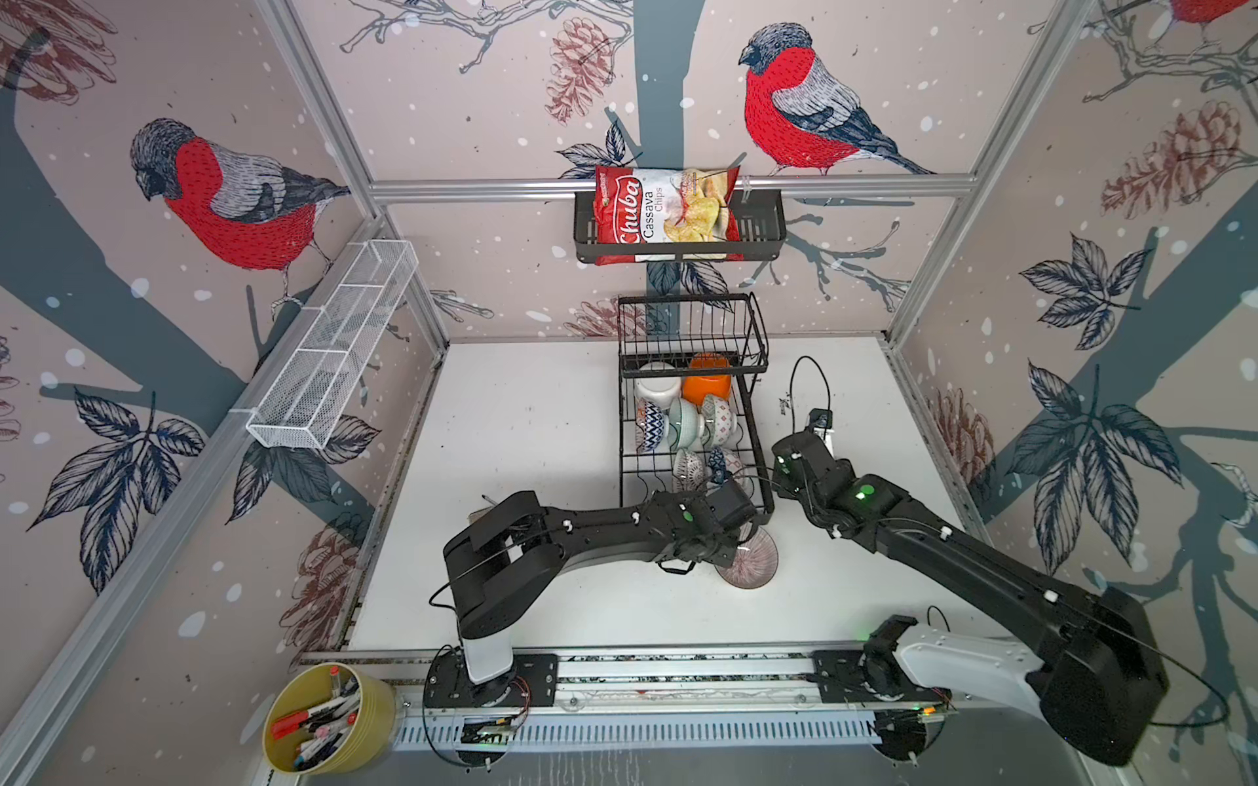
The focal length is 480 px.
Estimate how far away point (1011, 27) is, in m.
0.771
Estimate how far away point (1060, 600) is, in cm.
43.5
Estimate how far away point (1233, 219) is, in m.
0.538
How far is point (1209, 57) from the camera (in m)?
0.556
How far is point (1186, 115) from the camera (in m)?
0.580
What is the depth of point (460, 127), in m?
0.891
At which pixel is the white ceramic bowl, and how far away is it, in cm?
(659, 383), 104.0 cm
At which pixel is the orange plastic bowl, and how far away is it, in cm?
(694, 388), 103.6 cm
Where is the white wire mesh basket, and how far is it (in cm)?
(305, 401), 71.7 cm
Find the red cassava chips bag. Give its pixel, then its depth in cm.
(632, 206), 89.6 cm
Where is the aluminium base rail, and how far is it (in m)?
(704, 697), 0.735 m
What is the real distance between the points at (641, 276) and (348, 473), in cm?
73.8
